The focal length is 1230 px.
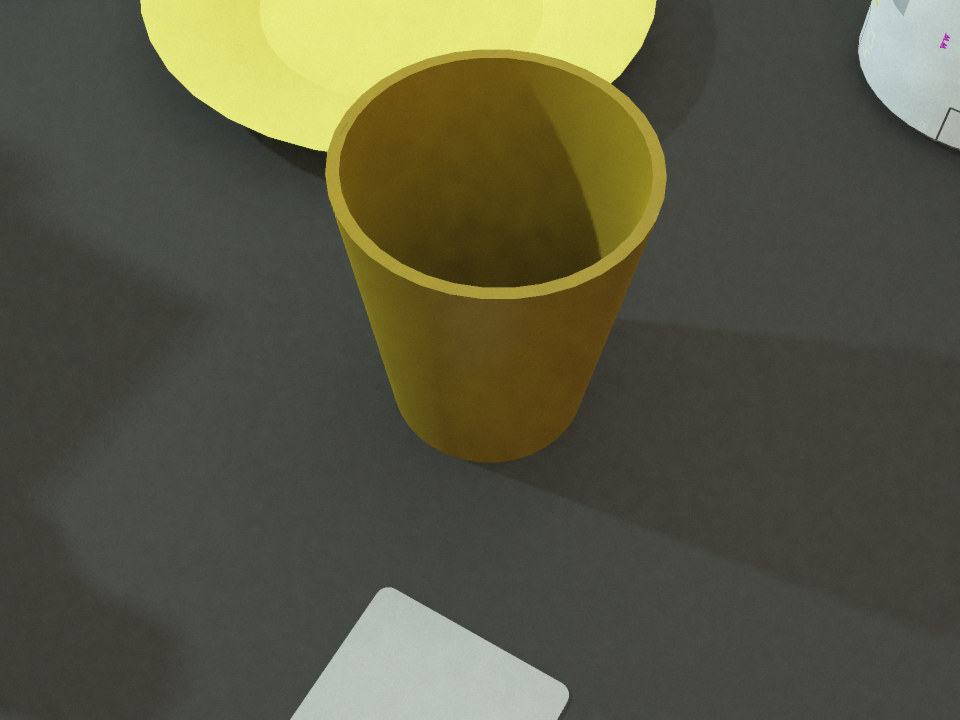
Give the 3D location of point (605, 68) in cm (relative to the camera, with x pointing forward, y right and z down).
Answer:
(39.4, 4.0, -9.4)

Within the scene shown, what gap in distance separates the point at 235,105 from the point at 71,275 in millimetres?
73

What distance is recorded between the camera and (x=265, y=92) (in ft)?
1.29

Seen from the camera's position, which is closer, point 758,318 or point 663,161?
point 663,161

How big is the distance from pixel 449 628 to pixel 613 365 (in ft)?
0.30

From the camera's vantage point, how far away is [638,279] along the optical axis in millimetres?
366

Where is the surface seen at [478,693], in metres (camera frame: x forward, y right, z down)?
(0.293, 0.000, 0.080)

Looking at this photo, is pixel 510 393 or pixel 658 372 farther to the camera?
pixel 658 372

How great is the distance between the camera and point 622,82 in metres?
0.41

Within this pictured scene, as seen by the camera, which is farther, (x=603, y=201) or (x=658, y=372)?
(x=658, y=372)

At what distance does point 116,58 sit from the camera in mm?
418

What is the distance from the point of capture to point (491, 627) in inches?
11.93

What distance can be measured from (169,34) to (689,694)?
263mm

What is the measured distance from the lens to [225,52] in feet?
1.32

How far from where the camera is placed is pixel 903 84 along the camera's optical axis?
0.39 m

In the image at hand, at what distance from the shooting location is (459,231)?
1.090 feet

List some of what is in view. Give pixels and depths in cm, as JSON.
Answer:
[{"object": "cup", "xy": [493, 215], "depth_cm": 33.0}]

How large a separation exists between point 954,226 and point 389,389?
18.3 centimetres
